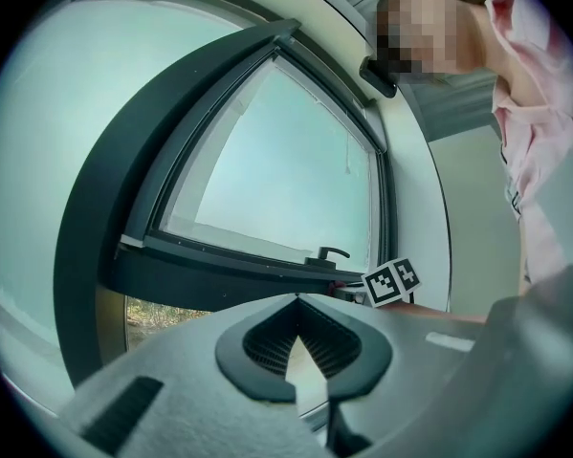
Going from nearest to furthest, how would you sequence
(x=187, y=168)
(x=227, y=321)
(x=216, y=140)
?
(x=227, y=321) < (x=187, y=168) < (x=216, y=140)

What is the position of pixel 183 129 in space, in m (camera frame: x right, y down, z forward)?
(-0.171, -0.161, 0.180)

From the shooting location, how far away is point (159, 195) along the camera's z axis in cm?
17.5

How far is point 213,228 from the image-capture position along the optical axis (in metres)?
0.28

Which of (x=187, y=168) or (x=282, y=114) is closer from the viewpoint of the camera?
(x=187, y=168)

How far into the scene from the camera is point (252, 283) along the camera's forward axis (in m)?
0.25

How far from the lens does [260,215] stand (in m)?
0.35

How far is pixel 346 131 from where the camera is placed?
66.1cm

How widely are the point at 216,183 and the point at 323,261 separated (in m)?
0.34

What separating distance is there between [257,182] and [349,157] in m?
0.53

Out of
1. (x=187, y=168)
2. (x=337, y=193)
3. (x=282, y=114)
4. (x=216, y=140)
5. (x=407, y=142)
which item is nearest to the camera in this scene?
(x=187, y=168)

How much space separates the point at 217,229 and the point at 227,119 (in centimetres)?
28.0

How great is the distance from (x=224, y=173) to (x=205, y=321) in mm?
308

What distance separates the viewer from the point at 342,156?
23.47 inches

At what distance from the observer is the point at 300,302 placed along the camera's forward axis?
3.87 inches

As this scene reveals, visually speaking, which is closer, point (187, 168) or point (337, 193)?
point (187, 168)

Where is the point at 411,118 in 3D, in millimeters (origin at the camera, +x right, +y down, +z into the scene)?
(853, -762, 634)

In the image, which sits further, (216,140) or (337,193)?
(337,193)

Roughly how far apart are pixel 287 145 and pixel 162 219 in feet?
1.27

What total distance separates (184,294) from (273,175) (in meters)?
0.33

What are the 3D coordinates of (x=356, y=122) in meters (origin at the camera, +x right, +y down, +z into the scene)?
(0.355, -0.547, 0.593)

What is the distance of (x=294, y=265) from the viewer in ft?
1.03

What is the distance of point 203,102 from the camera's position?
197 mm
